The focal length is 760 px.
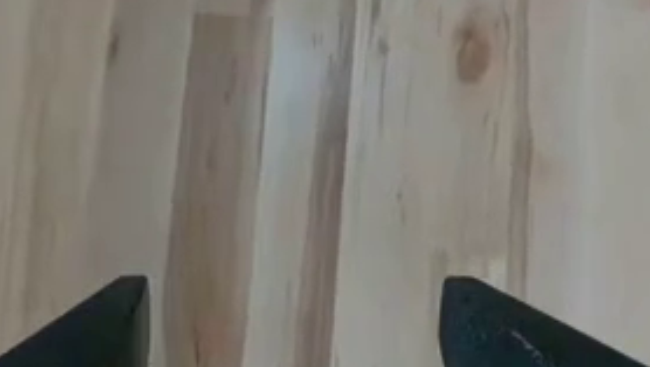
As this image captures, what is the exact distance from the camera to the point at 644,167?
1.409 feet

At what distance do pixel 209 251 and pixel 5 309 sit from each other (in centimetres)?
10.8

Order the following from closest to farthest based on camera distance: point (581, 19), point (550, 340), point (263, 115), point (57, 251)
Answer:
point (550, 340) → point (57, 251) → point (263, 115) → point (581, 19)

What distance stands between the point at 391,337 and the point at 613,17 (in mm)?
218

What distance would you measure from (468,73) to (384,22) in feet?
0.176

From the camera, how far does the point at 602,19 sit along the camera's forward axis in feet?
1.444

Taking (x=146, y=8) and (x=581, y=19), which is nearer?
(x=146, y=8)

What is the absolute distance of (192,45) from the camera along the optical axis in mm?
407

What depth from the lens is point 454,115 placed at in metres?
0.420

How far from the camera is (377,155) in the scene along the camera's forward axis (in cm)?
41.1

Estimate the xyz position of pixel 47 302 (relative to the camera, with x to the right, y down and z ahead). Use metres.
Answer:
(-0.142, 0.061, 0.375)

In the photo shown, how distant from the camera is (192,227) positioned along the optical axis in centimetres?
39.1

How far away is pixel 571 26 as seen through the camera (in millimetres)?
437

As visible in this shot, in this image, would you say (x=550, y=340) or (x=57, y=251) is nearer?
(x=550, y=340)

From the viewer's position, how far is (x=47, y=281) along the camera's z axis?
37.7cm

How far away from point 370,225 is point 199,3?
152mm

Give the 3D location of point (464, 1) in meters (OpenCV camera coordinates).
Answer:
(0.075, -0.101, 0.431)

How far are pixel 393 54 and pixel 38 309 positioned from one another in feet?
0.762

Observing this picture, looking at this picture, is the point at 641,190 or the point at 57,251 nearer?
the point at 57,251

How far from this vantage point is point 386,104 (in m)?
0.416

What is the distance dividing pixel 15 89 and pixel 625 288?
1.115 feet

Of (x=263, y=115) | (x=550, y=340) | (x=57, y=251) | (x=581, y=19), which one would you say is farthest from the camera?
(x=581, y=19)

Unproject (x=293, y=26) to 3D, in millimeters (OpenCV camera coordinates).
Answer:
(-18, -86, 416)
